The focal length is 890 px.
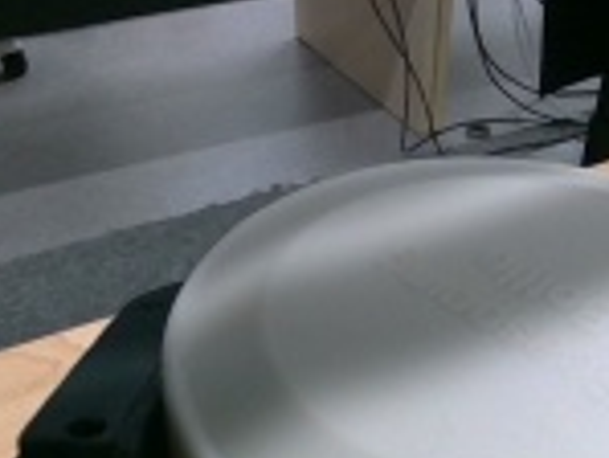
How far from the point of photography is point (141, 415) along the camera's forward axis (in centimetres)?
7.6

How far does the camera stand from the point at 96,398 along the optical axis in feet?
0.26

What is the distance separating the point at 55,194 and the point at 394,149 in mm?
698

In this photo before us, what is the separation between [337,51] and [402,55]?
35.1 centimetres

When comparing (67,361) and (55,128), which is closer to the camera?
(67,361)

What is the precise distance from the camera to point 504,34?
6.784ft

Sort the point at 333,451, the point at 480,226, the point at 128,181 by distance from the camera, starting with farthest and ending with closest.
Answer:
the point at 128,181, the point at 480,226, the point at 333,451

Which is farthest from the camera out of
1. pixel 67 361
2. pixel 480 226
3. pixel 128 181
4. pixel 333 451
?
pixel 128 181

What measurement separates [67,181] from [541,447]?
71.76 inches

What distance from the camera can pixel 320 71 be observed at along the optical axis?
2264mm

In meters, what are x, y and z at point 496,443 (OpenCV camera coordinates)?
(0.014, 0.016, 0.064)

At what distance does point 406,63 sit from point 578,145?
396 millimetres

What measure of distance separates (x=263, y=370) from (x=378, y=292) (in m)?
0.01

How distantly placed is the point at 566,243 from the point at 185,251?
1536 millimetres

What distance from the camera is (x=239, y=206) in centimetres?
173.0

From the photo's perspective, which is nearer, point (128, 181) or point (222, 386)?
point (222, 386)

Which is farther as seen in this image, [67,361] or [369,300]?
[67,361]

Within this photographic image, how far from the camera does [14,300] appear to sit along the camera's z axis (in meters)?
1.49

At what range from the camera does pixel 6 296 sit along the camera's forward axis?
150.1cm

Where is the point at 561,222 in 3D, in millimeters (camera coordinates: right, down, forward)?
(26, -1, 87)

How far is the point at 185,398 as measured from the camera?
71 millimetres

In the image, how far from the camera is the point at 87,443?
7.0cm

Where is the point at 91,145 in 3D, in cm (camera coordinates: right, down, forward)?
(-44.4, -17.4, 194.1)
